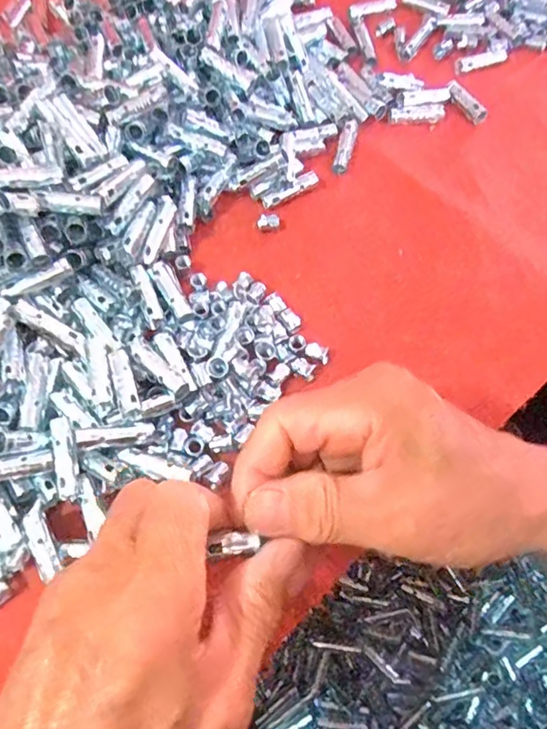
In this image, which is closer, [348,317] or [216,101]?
[348,317]

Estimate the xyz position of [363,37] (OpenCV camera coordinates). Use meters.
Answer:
(0.070, -0.253, 0.412)

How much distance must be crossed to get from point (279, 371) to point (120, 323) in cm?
9.5

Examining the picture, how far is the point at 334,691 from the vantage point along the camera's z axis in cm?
42.7

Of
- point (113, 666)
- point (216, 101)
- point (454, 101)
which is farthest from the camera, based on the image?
point (454, 101)

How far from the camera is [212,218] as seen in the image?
348 millimetres

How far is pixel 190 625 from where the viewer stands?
0.163 meters

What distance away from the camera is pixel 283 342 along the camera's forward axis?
30.4 centimetres

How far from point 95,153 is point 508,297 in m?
0.255

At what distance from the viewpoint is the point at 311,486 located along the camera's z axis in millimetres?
197

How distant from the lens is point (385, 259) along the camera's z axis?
0.335 m

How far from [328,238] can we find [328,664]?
340 millimetres

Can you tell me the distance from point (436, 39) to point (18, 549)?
45.4 cm

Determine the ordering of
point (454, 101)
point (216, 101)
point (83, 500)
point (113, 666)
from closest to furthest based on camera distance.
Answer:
point (113, 666) → point (83, 500) → point (216, 101) → point (454, 101)

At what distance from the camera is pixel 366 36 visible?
410 millimetres

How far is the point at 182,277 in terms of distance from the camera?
32.4 centimetres

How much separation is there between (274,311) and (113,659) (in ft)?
0.667

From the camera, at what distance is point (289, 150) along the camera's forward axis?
348mm

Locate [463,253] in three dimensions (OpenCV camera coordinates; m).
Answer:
(0.117, -0.068, 0.328)

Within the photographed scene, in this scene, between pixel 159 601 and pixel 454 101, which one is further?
pixel 454 101

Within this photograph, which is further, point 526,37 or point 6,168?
point 526,37

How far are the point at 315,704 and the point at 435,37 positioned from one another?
536 mm

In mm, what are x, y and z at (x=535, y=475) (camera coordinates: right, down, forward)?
(96, 41, 195)
